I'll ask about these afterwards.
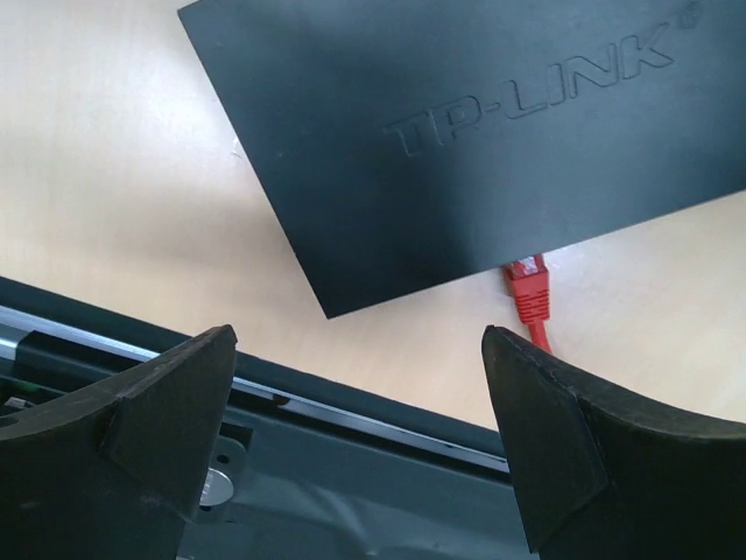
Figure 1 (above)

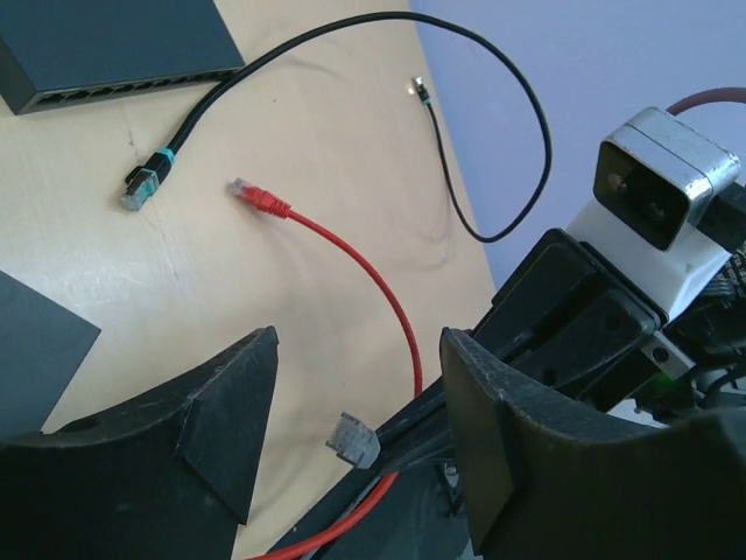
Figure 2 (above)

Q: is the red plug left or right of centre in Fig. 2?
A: left
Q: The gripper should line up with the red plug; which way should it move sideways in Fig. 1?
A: right
